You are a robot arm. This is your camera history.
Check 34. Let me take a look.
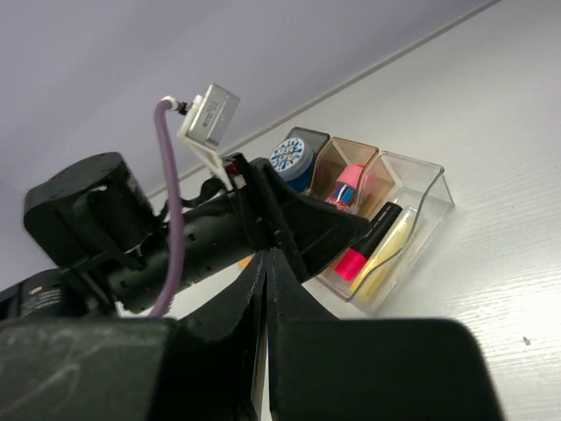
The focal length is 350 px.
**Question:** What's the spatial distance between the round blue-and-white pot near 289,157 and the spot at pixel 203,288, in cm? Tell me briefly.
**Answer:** About 24.4 cm apart.

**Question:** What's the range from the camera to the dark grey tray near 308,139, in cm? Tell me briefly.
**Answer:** It's 47.3 cm away.

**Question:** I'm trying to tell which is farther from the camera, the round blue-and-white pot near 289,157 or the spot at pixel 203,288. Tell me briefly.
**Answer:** That would be the spot at pixel 203,288.

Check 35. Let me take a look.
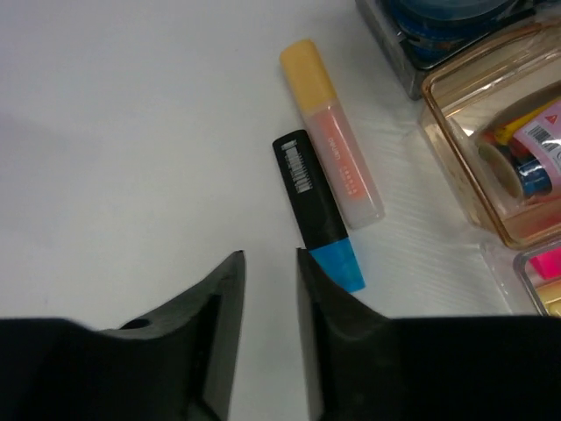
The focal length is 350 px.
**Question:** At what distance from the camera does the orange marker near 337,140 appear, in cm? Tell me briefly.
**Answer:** Roughly 20.3 cm from the viewpoint.

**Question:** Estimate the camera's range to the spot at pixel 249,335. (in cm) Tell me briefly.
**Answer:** It's about 24.2 cm away.

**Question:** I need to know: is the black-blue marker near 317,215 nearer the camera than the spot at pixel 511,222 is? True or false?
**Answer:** false

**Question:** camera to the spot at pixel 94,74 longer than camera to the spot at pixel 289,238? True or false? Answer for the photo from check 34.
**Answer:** true

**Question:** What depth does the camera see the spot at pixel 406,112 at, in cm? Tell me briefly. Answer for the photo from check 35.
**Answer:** 20.6 cm.

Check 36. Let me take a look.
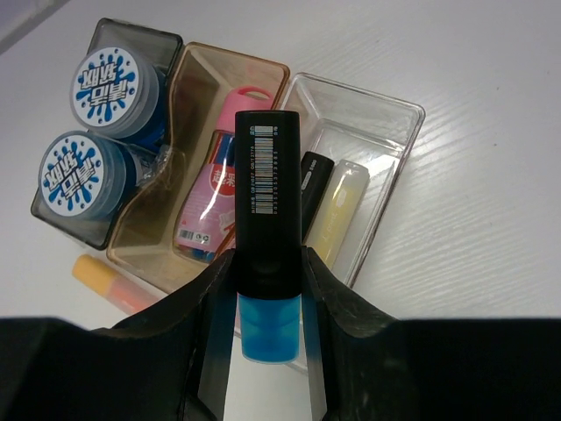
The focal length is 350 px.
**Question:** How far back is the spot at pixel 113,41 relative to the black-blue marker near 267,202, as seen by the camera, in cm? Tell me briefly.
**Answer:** Looks like 11.5 cm.

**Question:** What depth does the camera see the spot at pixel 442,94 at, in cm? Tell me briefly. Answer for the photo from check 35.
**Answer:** Roughly 17.6 cm.

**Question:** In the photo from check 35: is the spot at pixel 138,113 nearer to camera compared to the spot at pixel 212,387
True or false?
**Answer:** false

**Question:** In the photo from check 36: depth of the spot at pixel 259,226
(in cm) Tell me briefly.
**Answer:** 13.3 cm.

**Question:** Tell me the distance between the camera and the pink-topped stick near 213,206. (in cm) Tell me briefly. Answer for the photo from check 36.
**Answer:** Close to 23.6 cm.

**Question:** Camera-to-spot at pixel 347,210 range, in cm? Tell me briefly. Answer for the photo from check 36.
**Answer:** Maybe 24.2 cm.

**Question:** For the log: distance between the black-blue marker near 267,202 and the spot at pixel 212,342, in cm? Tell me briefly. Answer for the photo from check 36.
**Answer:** About 6.4 cm, straight-line.

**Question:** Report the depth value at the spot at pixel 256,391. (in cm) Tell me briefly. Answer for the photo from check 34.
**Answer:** Maybe 7.5 cm.

